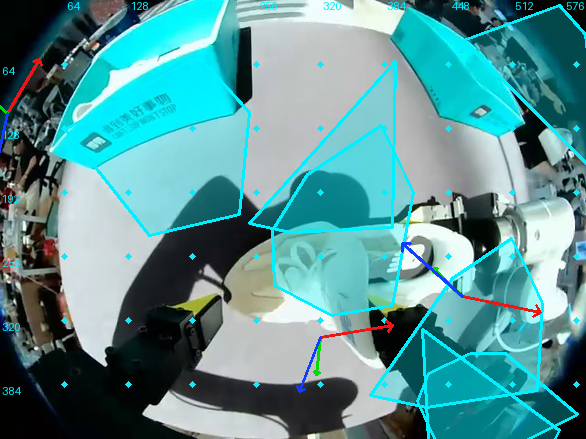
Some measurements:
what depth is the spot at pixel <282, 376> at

About 24 cm.

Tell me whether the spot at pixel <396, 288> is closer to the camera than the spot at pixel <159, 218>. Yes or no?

Yes.

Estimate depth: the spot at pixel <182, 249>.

About 24 cm from the camera.

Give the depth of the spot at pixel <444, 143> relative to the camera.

About 27 cm.

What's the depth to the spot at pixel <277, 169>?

Roughly 26 cm from the viewpoint.

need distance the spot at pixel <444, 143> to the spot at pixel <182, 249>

The distance is about 50 cm.

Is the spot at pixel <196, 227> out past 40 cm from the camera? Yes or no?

No.

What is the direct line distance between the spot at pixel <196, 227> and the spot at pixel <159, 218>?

Around 7 cm.

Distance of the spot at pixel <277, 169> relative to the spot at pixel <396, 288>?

I'd say 22 cm.

